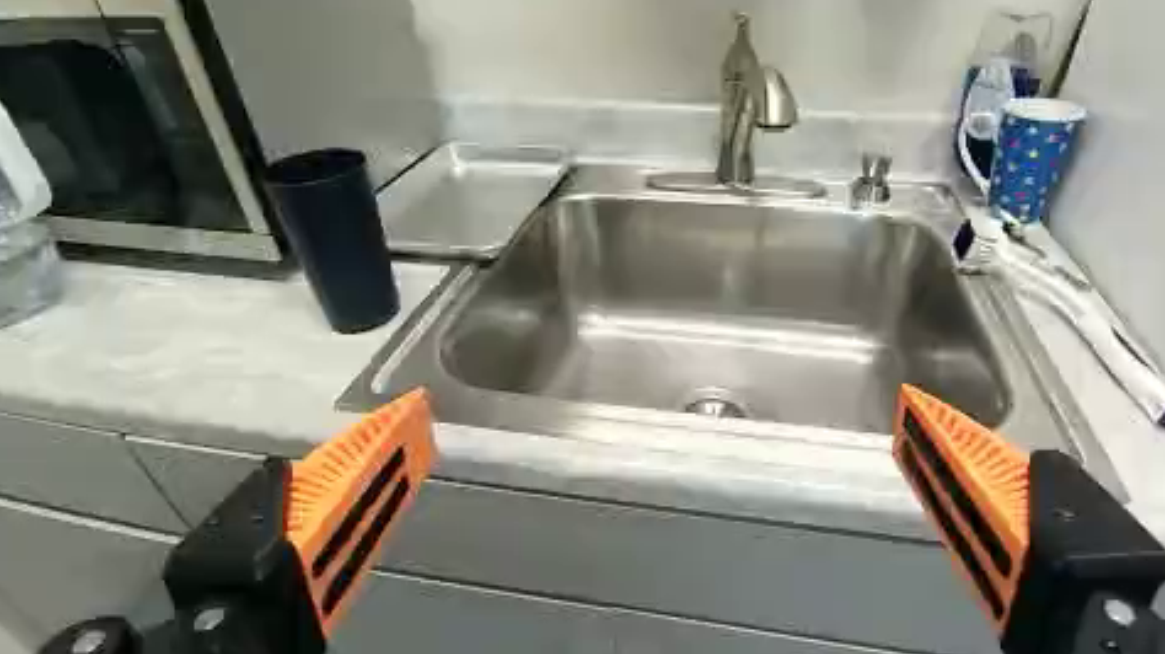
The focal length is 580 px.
What is the depth of the shallow metal tray near 470,200 relative to the dark tumbler, as seen from the camera: closer or farther? farther
For grasp planning: is the width of the dark tumbler more than 3 centimetres? Yes
In which horizontal direction must the dark tumbler be translated to be centred in the frame? right
